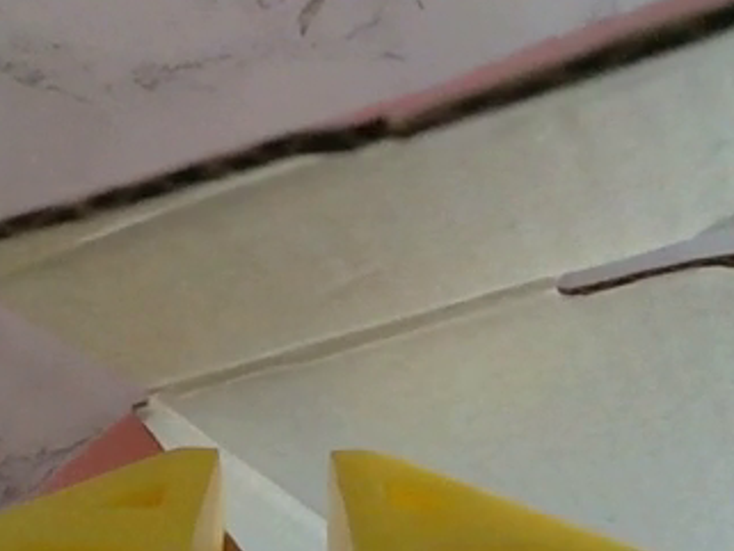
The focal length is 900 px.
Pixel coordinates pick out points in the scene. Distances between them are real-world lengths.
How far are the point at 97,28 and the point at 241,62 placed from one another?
4.2 cm

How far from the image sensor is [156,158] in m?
0.21

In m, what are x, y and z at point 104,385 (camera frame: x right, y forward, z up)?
(-0.058, 0.195, -0.024)

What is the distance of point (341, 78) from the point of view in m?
0.26

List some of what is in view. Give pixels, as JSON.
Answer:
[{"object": "box", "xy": [641, 430]}]

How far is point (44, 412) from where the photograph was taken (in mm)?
185

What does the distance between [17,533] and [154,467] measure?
16mm

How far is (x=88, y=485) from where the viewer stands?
0.260 ft

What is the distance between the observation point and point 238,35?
0.23 m

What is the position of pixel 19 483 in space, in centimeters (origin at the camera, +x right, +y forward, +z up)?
(-7.1, 18.0, -4.3)

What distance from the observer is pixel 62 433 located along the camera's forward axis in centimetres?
18.8

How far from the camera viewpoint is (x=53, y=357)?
0.19 metres

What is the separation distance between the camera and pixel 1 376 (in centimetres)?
17.9
